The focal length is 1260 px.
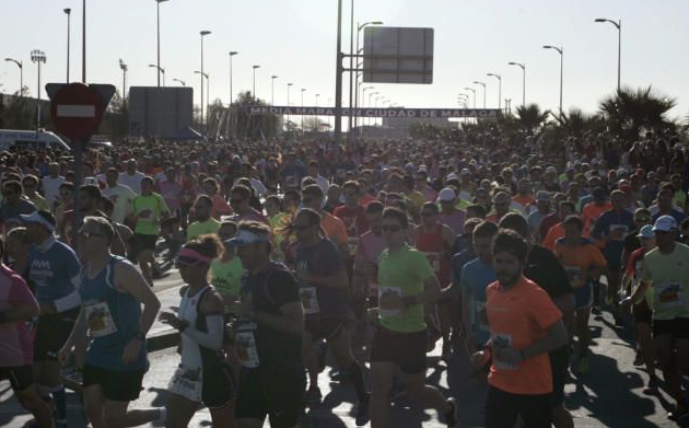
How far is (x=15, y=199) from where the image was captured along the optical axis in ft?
45.5

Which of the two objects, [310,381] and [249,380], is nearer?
[249,380]

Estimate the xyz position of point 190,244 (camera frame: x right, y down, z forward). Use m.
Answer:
(-0.86, 0.17, 7.11)

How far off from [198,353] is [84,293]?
1.02 m

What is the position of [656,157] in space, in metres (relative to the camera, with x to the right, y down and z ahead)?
(7.75, -1.41, 31.32)

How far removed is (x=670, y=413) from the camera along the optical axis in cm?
997

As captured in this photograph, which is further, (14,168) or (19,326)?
(14,168)

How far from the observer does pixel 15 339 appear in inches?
316

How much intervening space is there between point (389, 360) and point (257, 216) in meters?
3.89

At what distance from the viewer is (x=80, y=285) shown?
7.97 m

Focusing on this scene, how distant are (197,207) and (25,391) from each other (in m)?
4.65

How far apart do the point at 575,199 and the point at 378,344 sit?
441 inches

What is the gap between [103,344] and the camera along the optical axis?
7570 mm

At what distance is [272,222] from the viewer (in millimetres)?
12850

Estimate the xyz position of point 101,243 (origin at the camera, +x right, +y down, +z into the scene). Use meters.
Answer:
(-1.48, 0.18, 7.71)

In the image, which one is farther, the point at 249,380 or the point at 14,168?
the point at 14,168

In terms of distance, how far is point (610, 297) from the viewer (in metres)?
15.6

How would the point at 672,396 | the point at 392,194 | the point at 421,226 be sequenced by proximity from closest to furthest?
the point at 672,396 < the point at 421,226 < the point at 392,194

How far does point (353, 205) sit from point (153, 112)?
3153 centimetres

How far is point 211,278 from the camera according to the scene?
9338mm

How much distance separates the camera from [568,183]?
23.6 meters

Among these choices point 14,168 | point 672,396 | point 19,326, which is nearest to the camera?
point 19,326

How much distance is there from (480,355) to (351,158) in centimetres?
3681
